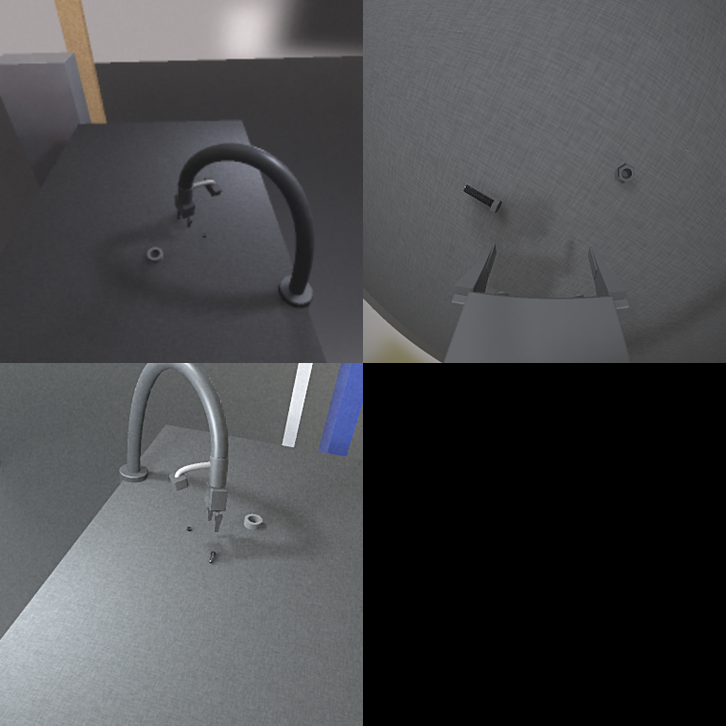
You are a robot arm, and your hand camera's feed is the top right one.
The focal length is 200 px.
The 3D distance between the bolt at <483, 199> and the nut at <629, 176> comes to 130mm.
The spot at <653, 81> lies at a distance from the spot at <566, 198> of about 124mm.
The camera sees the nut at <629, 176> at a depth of 156mm.
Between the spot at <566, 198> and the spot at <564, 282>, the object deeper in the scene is the spot at <564, 282>.
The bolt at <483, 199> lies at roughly 185mm from the camera.
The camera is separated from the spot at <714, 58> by 112mm.
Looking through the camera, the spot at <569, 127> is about 159mm away.
